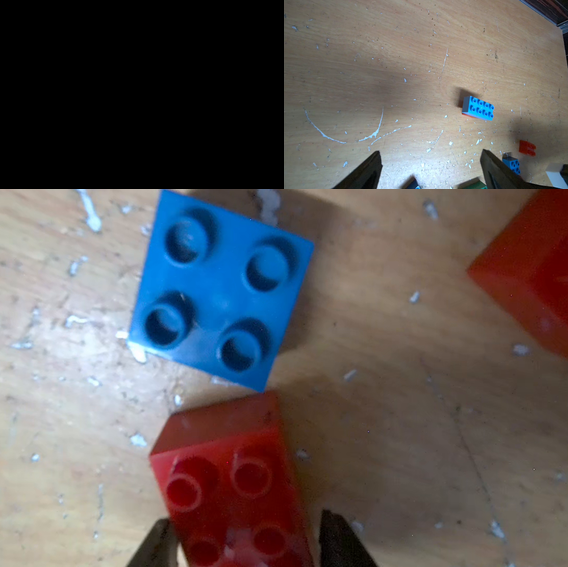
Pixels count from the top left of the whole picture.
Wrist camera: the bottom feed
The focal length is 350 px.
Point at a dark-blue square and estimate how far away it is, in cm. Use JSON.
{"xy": [220, 287], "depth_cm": 7.3}
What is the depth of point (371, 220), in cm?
8.3
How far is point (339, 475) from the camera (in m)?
0.10
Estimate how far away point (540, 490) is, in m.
0.10
